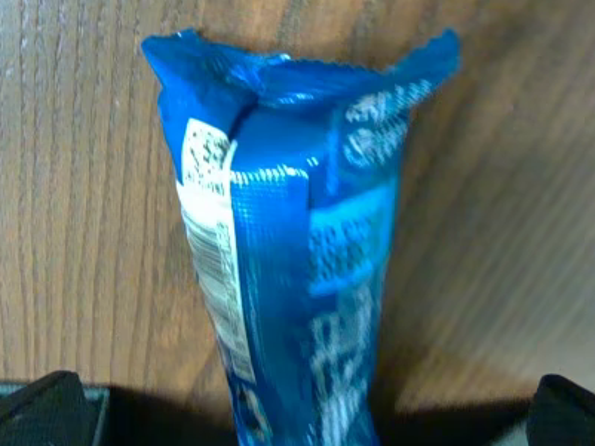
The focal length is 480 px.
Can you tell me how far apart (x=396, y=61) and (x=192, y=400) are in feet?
0.412

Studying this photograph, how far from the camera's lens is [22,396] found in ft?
0.263

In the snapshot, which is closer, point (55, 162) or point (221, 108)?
point (221, 108)

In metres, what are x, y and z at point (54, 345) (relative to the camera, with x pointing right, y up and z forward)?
(-0.073, -0.037, 0.145)

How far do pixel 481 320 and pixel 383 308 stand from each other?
0.035 meters

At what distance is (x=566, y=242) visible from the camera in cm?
14.4

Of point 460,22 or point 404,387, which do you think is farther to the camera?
point 404,387

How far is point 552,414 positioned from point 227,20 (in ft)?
0.330

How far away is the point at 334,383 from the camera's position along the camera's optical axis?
106mm

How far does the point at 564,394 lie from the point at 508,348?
89 mm

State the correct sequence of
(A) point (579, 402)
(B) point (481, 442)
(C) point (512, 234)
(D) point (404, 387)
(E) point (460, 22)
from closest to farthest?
(A) point (579, 402)
(E) point (460, 22)
(C) point (512, 234)
(D) point (404, 387)
(B) point (481, 442)

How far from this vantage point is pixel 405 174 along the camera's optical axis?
0.414ft

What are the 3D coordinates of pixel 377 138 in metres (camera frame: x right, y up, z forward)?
(0.013, 0.014, 0.080)

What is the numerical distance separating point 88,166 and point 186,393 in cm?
8.5

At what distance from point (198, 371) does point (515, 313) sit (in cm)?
10.6

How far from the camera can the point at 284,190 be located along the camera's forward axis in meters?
0.079

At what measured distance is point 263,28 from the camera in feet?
0.344

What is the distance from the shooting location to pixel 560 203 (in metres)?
0.136

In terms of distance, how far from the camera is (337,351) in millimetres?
102

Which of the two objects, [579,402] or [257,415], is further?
[257,415]

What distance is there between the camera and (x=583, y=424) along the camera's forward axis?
0.249 ft

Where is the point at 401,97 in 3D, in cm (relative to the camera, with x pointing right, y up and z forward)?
(1.7, 2.1, 8.0)

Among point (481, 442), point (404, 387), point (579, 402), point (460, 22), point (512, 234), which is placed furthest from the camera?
point (481, 442)
